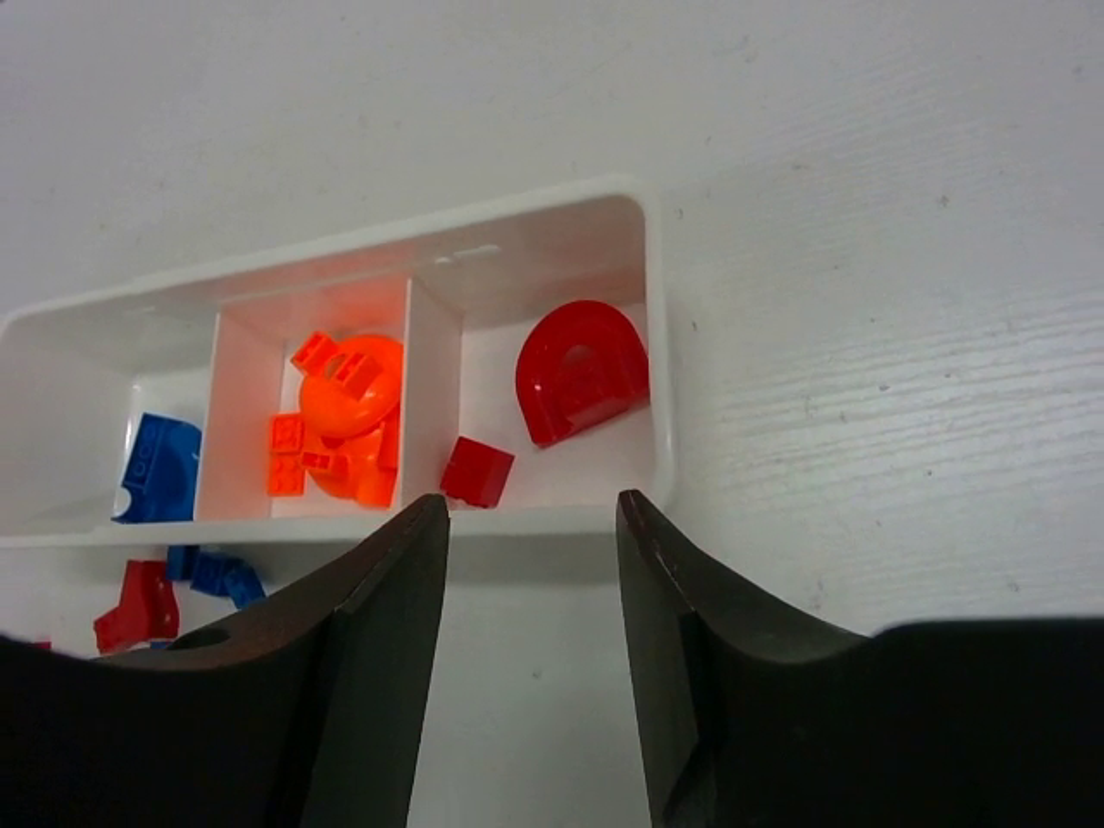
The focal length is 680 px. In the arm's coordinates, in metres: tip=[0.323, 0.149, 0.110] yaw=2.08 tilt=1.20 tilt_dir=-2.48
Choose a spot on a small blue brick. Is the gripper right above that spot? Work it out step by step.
Small blue brick: at (244, 585)
Spot straight below the gripper: (570, 521)
Gap right in the picture ~ -0.159 m
Gap up in the picture ~ -0.008 m
Picture right, in the arm's axes = (cos(yaw), sin(yaw)) = (cos(2.08), sin(2.08)) = (-0.487, 0.873)
Picture up, in the arm's axes = (-sin(yaw), cos(yaw)) = (-0.873, -0.487)
Move = gap right * picture right + gap up * picture up = -0.159 * (-0.487, 0.873) + (-0.008) * (-0.873, -0.487) = (0.084, -0.135) m
New position = tip + move = (0.323, 0.149) + (0.084, -0.135) = (0.407, 0.014) m
Length of the move = sqrt(0.084**2 + (-0.135)**2) = 0.159 m
Lined up (within 0.02 m)? 0.159 >= 0.02, so no
